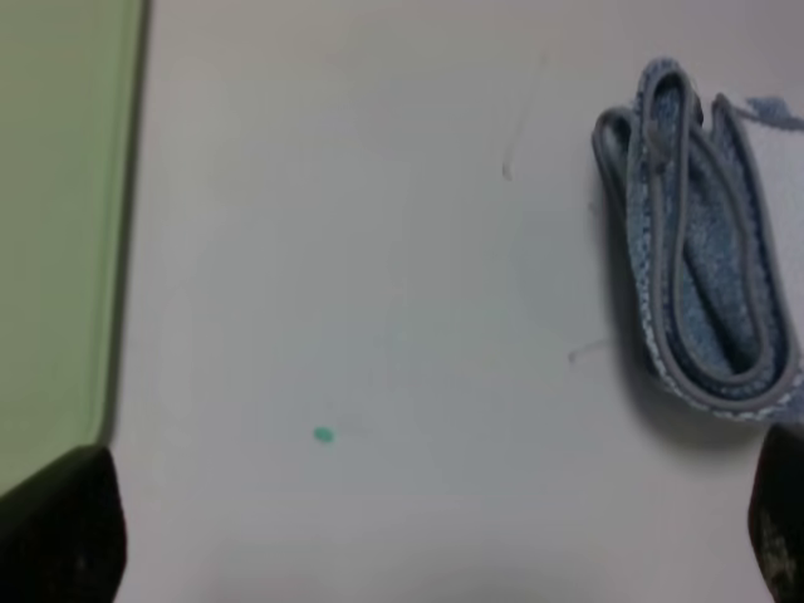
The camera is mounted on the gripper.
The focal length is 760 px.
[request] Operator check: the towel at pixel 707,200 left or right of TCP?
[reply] Right.
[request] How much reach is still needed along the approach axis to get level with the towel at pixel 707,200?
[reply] 242 millimetres.
